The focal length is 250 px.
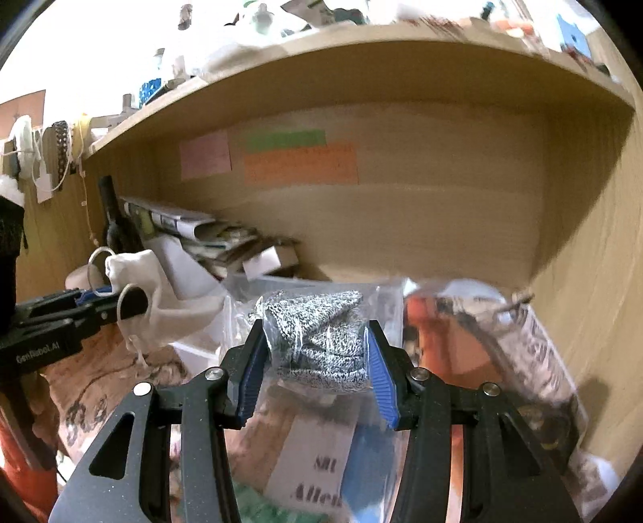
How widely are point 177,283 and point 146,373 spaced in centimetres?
16.0

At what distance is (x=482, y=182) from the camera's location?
292 mm

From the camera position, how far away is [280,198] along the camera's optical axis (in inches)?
16.68

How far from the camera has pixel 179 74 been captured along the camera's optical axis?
193 mm

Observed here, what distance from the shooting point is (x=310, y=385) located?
0.349 ft

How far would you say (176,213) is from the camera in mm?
369

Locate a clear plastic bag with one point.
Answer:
[318, 338]

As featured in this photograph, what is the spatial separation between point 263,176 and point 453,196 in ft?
1.050

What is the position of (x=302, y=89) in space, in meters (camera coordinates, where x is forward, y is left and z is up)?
(0.228, 0.014, 0.199)

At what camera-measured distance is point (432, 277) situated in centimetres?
38.9

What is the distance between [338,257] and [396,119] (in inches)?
9.88

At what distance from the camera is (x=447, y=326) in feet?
1.134

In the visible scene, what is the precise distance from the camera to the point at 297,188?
0.405 metres

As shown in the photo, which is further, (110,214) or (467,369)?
(110,214)

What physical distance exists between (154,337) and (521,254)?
1.632ft

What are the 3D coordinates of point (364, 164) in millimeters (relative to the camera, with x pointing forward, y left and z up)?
(349, -75, 155)

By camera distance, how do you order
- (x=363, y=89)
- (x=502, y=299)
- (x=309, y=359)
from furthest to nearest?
1. (x=502, y=299)
2. (x=363, y=89)
3. (x=309, y=359)

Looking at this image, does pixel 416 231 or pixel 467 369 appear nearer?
pixel 467 369
